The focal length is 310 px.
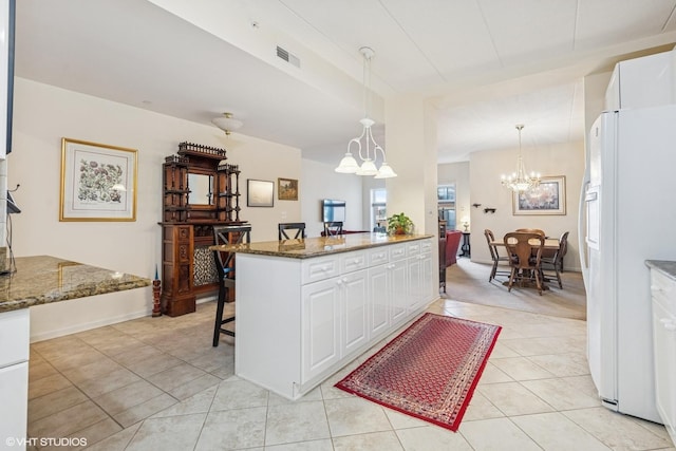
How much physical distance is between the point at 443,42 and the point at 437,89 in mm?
1005

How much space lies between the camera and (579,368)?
7.70 feet

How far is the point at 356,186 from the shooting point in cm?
993

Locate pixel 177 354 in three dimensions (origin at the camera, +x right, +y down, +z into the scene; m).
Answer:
(-1.37, 1.11, 2.67)

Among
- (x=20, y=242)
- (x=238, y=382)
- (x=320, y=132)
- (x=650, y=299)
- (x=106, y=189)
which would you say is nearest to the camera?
(x=650, y=299)

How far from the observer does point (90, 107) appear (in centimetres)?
337

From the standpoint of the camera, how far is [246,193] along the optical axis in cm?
509

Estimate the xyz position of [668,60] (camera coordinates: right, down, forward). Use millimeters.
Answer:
(2536, -1266, 2389)

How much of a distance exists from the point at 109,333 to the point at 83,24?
2.78 m

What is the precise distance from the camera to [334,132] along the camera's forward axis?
16.3ft

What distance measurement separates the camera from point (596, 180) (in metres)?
1.94

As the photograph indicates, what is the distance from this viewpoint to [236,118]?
4098 millimetres

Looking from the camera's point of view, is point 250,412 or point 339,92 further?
point 339,92

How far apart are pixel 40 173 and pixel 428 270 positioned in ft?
14.1

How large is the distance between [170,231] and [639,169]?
14.2ft

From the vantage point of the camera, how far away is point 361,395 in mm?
2012

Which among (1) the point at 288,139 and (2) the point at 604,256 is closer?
(2) the point at 604,256

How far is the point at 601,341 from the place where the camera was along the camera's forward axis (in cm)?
186

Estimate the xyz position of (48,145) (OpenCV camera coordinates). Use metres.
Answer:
(-2.90, -0.80, 3.11)

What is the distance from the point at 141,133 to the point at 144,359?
2.65 metres

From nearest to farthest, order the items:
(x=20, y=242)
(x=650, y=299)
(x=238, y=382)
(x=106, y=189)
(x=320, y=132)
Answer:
1. (x=650, y=299)
2. (x=238, y=382)
3. (x=20, y=242)
4. (x=106, y=189)
5. (x=320, y=132)

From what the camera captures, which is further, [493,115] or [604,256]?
[493,115]

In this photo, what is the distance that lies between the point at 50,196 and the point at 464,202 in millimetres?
8729
